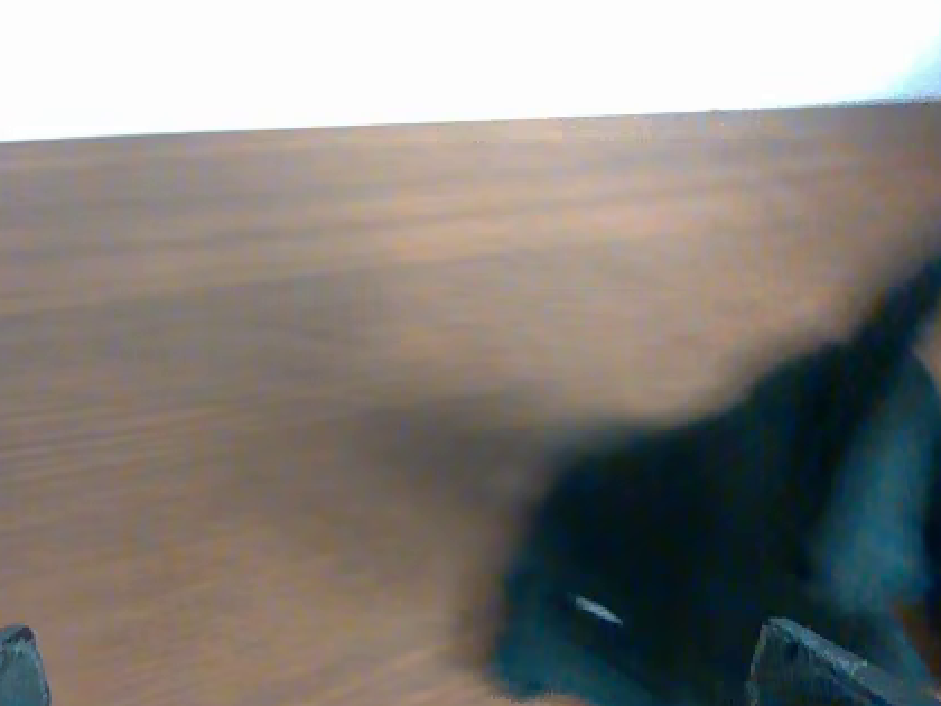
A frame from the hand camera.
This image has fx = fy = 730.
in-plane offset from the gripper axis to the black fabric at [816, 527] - 147 millimetres right, 80 millimetres down.
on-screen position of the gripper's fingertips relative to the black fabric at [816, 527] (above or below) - Below.
